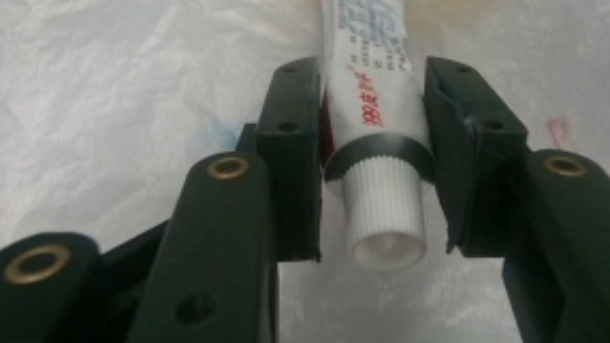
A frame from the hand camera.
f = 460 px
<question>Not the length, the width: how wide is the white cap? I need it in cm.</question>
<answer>1.4 cm.</answer>
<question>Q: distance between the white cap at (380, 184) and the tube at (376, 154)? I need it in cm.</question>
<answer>0.7 cm.</answer>
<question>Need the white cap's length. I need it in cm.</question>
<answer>2.2 cm.</answer>
